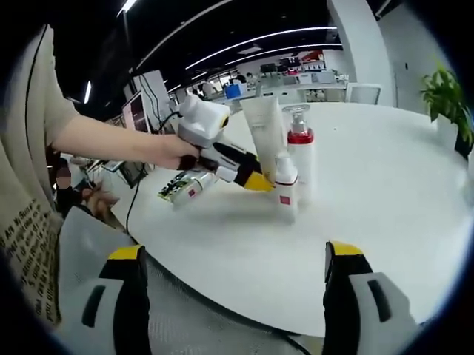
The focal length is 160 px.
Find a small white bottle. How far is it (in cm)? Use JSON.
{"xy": [286, 173], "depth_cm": 19.2}
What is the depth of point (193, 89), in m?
4.778
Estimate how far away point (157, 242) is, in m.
0.283
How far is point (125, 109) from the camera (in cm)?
68.2
